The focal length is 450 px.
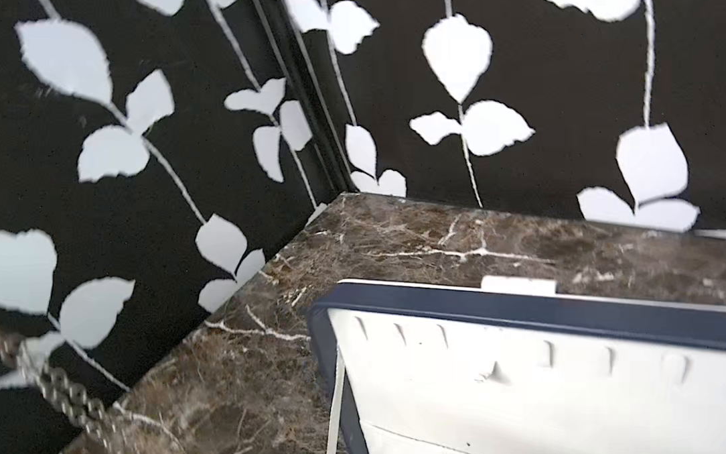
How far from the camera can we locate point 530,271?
54.3 cm

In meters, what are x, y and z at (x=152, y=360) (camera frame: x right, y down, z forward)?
(-0.326, 0.196, 0.695)

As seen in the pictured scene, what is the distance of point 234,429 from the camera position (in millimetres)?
509

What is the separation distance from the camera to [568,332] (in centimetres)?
18.5

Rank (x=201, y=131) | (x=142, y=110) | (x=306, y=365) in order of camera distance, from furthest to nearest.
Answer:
(x=201, y=131), (x=142, y=110), (x=306, y=365)

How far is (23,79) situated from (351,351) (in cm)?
53.3

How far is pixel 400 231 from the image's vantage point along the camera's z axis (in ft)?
2.358

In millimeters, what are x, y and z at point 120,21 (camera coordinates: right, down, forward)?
(-309, -238, 641)

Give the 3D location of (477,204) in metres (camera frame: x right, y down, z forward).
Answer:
(0.187, -0.029, 0.732)

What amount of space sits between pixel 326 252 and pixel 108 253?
0.310 metres

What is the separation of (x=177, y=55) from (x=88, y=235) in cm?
26.4

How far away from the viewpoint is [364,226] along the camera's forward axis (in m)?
0.767

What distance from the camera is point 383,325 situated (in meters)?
0.258

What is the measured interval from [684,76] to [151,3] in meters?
0.650

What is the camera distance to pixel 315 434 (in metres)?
0.462

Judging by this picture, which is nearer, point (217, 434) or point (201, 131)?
point (217, 434)

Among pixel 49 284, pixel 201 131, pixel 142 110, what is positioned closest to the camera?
pixel 49 284

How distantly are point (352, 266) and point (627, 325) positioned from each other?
52.7 centimetres

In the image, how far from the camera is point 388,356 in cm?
26.8

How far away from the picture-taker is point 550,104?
22.49 inches

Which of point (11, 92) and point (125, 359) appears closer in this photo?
point (11, 92)

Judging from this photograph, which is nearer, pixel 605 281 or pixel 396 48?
pixel 605 281

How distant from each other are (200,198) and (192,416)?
1.047 ft
